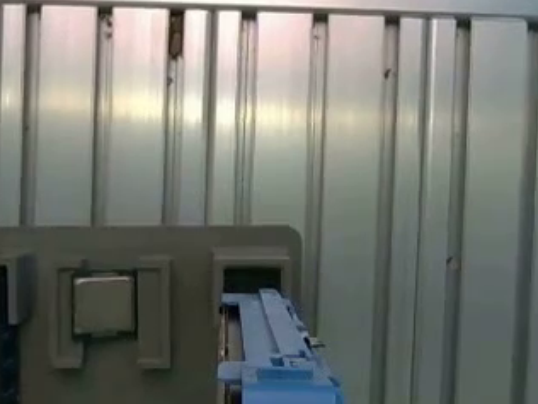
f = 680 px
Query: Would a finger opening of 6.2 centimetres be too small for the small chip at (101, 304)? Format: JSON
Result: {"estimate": false}
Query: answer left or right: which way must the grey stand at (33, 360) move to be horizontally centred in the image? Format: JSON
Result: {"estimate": "right"}
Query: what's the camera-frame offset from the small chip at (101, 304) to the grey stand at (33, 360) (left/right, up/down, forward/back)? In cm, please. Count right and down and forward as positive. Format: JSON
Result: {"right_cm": -4.0, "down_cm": 3.2, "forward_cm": 1.0}
